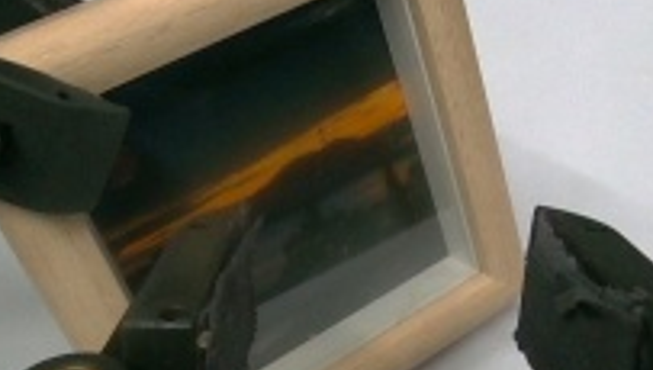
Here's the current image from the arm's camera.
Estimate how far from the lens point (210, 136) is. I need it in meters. Roughly 0.152 m.
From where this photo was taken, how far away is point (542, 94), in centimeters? Roughly 29.1 cm.
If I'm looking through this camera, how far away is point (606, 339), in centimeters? Roughly 7.1 cm.
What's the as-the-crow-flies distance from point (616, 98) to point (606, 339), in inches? Roughly 9.3 in.
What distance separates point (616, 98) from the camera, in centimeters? Roughly 28.4 cm.
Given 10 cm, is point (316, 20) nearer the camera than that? No.
